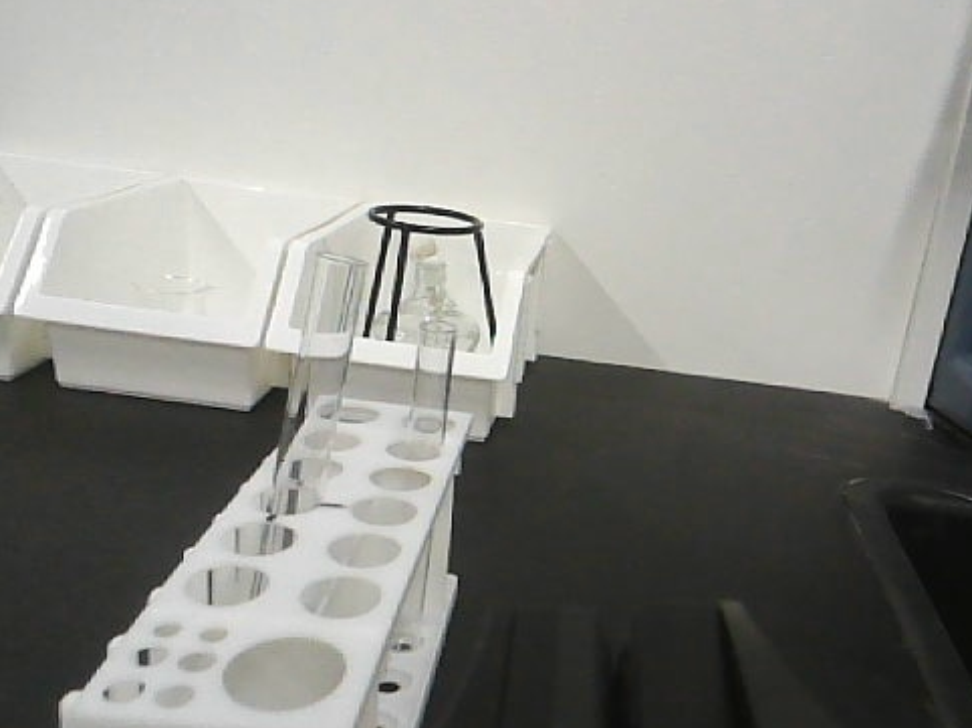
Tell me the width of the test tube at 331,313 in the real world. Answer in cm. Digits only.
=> 1.7
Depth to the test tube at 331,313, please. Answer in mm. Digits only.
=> 337
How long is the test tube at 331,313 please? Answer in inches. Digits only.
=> 3.5
